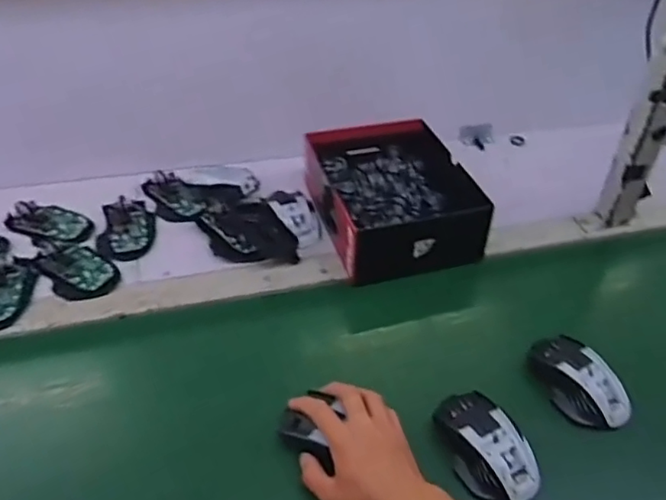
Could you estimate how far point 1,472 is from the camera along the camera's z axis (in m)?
0.59

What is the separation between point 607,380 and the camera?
61.5cm

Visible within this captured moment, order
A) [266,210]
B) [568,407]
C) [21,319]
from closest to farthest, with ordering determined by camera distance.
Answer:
[568,407], [21,319], [266,210]

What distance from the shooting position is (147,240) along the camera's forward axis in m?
0.81

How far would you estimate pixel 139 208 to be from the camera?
85.3cm

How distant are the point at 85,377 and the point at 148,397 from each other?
0.07 metres

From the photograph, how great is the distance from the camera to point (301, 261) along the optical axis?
0.79 meters

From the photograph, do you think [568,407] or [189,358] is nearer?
[568,407]

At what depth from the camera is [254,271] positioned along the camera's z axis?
770 mm

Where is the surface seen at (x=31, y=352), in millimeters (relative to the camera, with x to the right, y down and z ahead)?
(-323, 110, 672)

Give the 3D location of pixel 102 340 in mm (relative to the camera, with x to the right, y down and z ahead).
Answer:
(-256, 101, 692)

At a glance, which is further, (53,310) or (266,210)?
(266,210)

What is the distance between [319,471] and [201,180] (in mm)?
488

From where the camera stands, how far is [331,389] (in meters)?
0.61

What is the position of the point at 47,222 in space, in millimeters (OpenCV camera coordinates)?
(-379, -36, 831)

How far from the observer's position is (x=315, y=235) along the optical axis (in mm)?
817

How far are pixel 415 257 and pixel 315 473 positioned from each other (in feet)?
1.02

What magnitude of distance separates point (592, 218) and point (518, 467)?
0.45m

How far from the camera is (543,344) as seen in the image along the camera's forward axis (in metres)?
0.66

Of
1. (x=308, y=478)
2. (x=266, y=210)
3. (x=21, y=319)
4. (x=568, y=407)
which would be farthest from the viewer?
(x=266, y=210)

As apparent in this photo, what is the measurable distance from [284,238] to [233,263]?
2.85 inches

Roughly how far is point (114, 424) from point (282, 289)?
0.24 meters

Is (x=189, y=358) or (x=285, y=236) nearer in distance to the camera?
(x=189, y=358)
